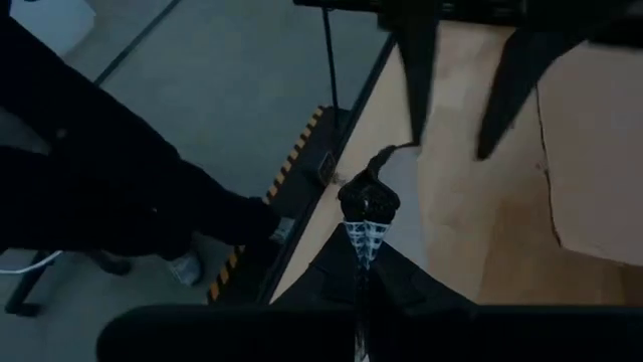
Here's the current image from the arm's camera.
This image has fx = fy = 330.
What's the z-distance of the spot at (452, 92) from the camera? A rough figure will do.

The camera is 0.6m from the spot at (452, 92).

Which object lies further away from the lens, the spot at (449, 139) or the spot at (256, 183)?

The spot at (256, 183) is the more distant one.

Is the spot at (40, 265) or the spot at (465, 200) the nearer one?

The spot at (465, 200).

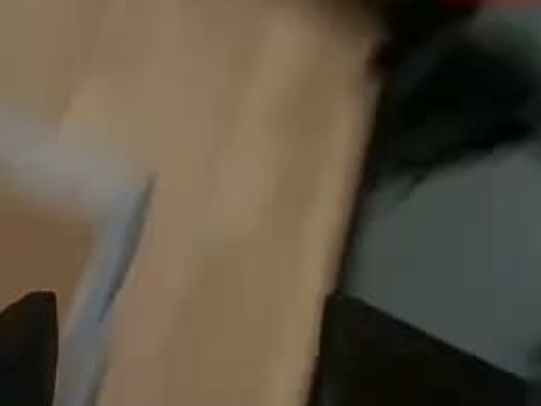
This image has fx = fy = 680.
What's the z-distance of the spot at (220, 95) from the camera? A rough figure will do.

The camera is 0.6m from the spot at (220, 95).

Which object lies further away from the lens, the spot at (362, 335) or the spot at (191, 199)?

The spot at (191, 199) is the more distant one.

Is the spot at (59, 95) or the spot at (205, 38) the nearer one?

The spot at (59, 95).

